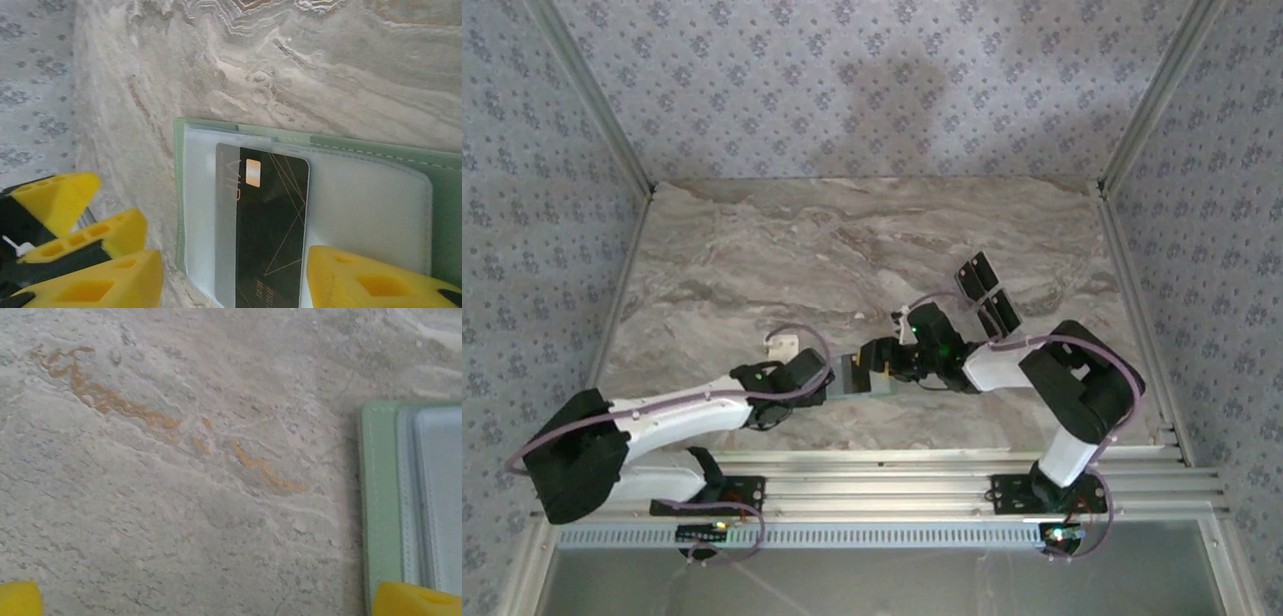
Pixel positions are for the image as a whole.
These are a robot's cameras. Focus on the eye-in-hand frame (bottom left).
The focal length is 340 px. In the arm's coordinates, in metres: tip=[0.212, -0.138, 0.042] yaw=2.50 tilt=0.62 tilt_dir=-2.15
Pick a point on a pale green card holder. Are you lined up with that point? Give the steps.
Pale green card holder: at (380, 526)
Spot straight below the gripper: (209, 584)
Offset right in the picture ≈ 0.063 m
Offset up in the picture ≈ 0.021 m
Picture right, in the arm's axes = (cos(yaw), sin(yaw)) = (cos(2.50), sin(2.50)) = (-0.801, 0.598)
Picture up, in the arm's axes = (-sin(yaw), cos(yaw)) = (-0.598, -0.801)
Move = offset right × picture right + offset up × picture up = 0.063 × (-0.801, 0.598) + 0.021 × (-0.598, -0.801) = (-0.063, 0.021) m
Goal = tip + move = (0.212, -0.138) + (-0.063, 0.021) = (0.149, -0.117) m
Distance to move = √((-0.063)² + 0.021²) = 0.066 m
Lined up (within 0.02 m)? 0.066 ≥ 0.02, so no
